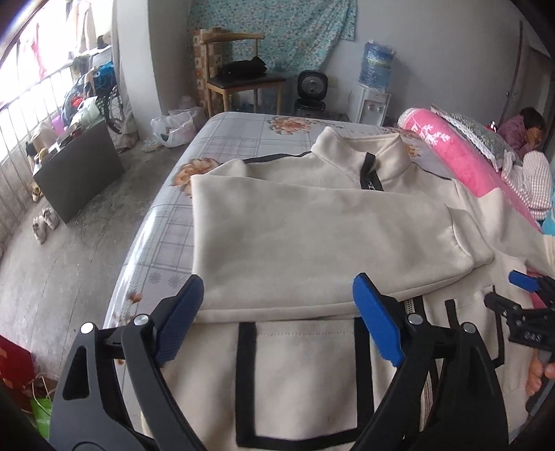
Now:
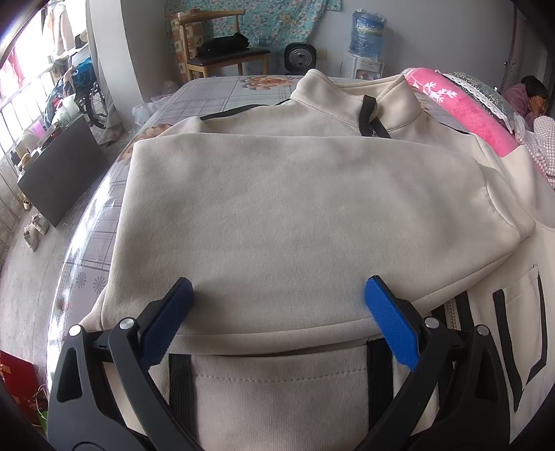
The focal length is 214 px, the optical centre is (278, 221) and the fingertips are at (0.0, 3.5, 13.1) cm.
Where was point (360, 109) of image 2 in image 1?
[362, 164]
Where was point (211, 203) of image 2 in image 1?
[261, 231]
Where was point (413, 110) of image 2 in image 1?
[403, 164]
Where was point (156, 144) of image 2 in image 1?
[214, 182]
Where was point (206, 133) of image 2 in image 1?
[254, 178]
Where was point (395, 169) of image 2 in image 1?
[381, 214]
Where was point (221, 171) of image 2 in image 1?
[266, 209]
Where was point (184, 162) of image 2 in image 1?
[239, 199]
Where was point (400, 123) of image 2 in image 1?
[391, 176]
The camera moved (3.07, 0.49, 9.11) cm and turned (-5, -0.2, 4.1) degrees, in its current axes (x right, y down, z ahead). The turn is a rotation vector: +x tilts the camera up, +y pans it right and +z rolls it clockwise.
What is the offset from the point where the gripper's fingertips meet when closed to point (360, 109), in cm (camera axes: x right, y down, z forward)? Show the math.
Same point in image 1: (362, 164)
Lens distortion: too large to triangulate
Depth by eye ≈ 21.6 cm
Right of the camera ≈ 9.7 cm
Down from the camera ≈ -13.4 cm
From the fingertips = (right, down, depth) − fingertips = (9.7, -13.4, 21.6) − (0.0, 3.5, 13.1) = (9.7, -16.9, 8.5) cm
Between the fingers? no
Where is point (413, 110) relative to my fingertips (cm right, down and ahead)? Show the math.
Same point in image 1: (403, 164)
Lens distortion: too large to triangulate
Depth by eye ≈ 21.1 cm
Right of the camera ≈ 17.6 cm
Down from the camera ≈ -14.5 cm
From the fingertips = (right, down, depth) − fingertips = (17.6, -14.5, 21.1) − (0.0, 3.5, 13.1) = (17.6, -18.0, 8.0) cm
Between the fingers? no
